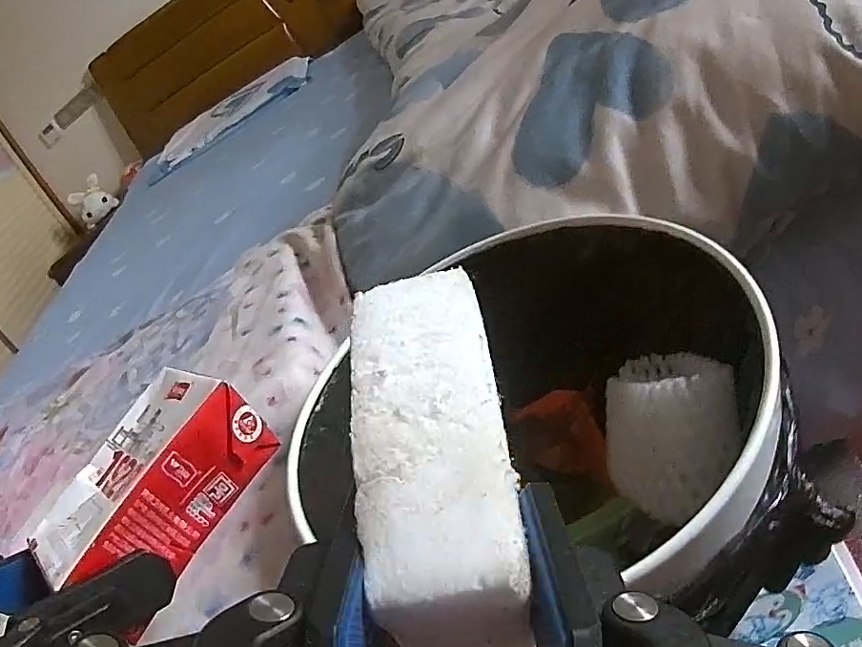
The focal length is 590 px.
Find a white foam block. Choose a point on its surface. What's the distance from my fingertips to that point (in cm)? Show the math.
Where the fingertips would meet: pixel (450, 506), depth ≈ 12.9 cm
White foam block: pixel (434, 445), depth ≈ 10.3 cm
Forward = object depth - fingertip depth = 10.3 - 12.9 = -2.6 cm
Right of the fingertips ≈ -0.3 cm
Down from the fingertips ≈ -1.9 cm
Distance = √(forward² + right² + down²) = √((-2.6)² + (-0.3)² + (-1.9)²) = 3.2 cm
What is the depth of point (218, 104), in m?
2.12
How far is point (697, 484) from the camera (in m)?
0.20
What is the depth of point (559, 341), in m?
0.30
